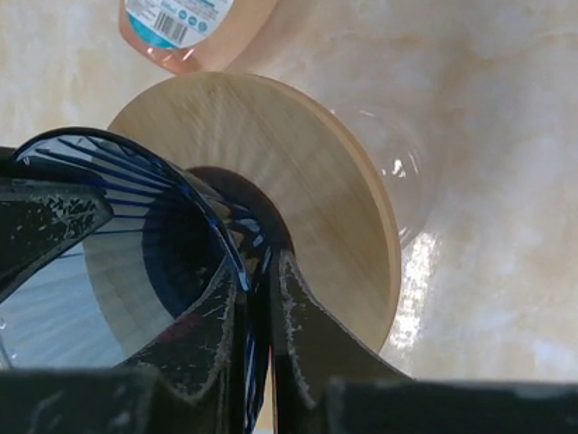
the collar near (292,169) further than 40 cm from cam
No.
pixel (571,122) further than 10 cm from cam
Yes.
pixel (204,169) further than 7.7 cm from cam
Yes.
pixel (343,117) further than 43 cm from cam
No.
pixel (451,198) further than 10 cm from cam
Yes.
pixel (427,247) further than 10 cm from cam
Yes.
